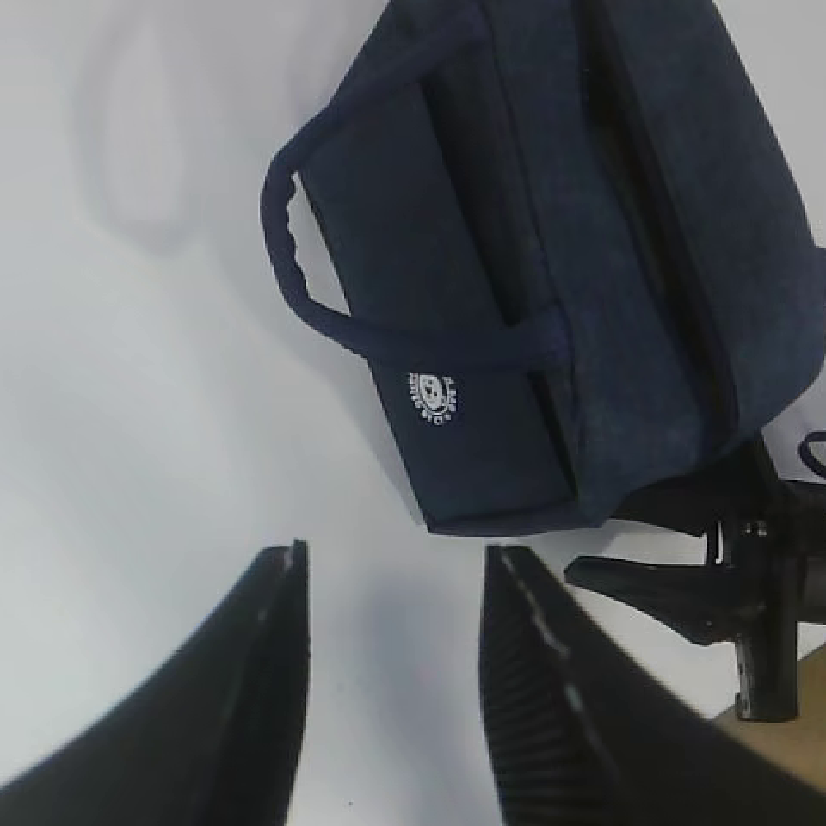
The bag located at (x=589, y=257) is positioned to the gripper's right.
To be level with the white logo, the gripper must still advance 222 millimetres.
Aligning the TCP with the white logo requires a shift to the right.
